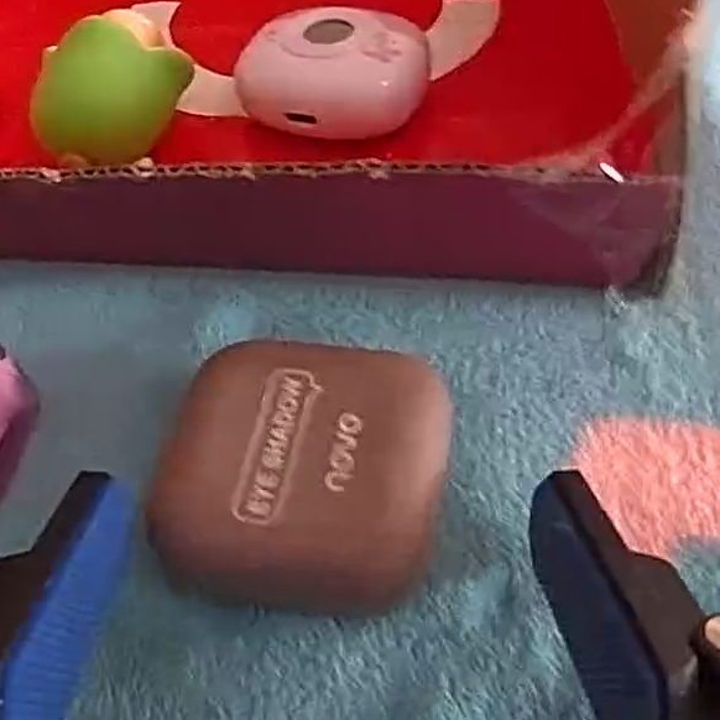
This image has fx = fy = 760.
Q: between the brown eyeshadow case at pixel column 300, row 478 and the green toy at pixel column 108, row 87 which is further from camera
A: green toy
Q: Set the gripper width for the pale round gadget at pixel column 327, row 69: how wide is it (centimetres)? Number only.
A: 5.1
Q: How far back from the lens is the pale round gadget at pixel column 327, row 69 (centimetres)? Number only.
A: 18.4
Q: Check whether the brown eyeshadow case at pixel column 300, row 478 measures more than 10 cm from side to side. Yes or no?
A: No
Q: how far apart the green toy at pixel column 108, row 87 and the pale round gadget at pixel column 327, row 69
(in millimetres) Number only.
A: 56
